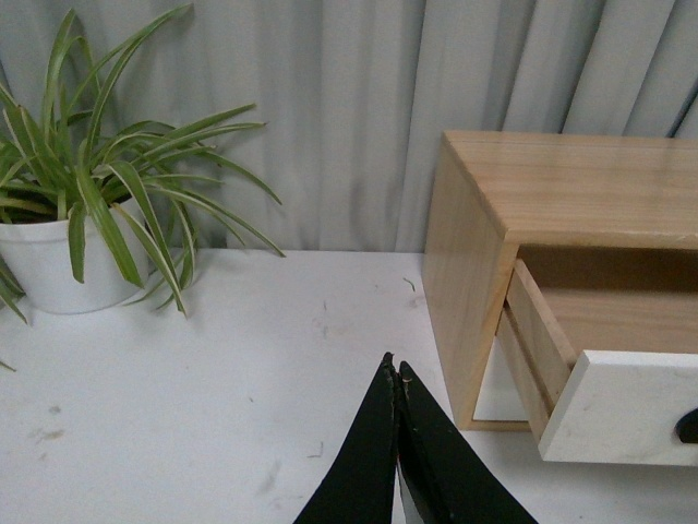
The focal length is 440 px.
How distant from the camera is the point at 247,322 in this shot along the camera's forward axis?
1.742ft

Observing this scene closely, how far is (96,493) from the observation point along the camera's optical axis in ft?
1.131

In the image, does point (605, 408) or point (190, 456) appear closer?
point (605, 408)

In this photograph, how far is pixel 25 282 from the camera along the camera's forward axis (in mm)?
499

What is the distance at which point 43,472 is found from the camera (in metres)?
0.358

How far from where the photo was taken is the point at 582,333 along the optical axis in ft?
1.078

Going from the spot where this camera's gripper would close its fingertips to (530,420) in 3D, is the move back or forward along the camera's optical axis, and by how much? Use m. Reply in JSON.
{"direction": "forward", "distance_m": 0.167}

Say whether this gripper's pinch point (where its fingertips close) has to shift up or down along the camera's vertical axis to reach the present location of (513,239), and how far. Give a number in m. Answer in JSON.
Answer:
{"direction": "up", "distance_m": 0.041}

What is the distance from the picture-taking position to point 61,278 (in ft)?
1.587

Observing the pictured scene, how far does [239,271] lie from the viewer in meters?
0.624

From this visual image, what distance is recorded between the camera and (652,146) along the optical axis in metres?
0.491

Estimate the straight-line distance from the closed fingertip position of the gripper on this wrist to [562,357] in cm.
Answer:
16.5

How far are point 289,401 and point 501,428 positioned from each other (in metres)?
0.203

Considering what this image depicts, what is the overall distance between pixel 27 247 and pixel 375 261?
0.434 meters

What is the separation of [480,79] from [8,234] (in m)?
0.546

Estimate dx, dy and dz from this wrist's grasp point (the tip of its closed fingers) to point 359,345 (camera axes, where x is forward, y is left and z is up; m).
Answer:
(0.403, -0.003, -0.068)

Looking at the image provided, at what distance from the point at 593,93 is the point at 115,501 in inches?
25.48

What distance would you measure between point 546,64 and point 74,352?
0.632 meters

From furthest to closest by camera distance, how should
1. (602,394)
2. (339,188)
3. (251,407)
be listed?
(339,188) > (251,407) > (602,394)

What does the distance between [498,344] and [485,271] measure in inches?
2.46

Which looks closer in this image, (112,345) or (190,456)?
(190,456)

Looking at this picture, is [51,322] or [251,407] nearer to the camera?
[251,407]

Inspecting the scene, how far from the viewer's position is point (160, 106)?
21.73 inches

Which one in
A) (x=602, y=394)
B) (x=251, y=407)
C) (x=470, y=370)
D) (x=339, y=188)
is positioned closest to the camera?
(x=602, y=394)

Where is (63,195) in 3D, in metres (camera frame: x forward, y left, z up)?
(0.471, 0.311, 0.079)

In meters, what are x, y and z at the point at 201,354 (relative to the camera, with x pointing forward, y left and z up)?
(0.481, 0.163, -0.095)

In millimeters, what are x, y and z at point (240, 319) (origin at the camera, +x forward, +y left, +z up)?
(534, 133, -62)
